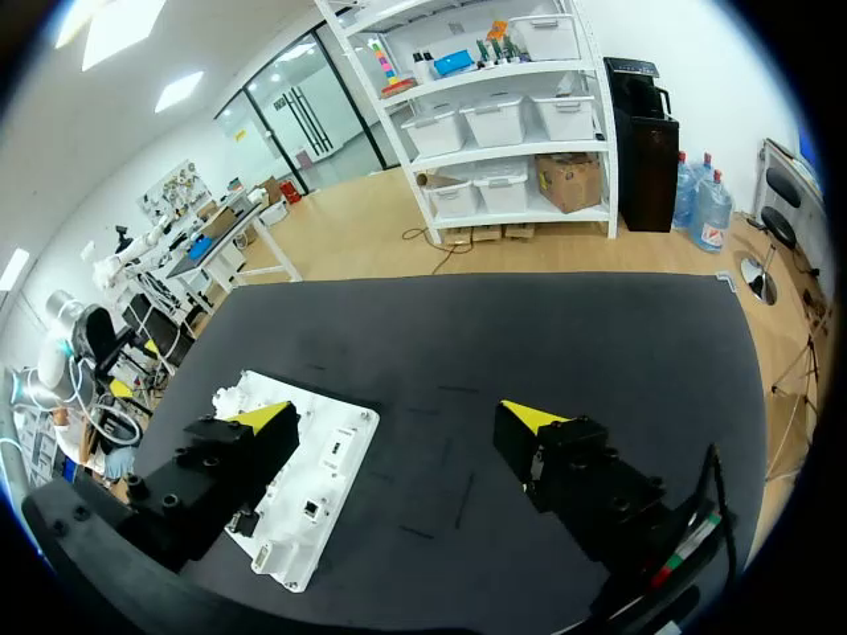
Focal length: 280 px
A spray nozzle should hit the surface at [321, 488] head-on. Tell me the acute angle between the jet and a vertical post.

About 1°.

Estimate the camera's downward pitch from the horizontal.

About 46°.

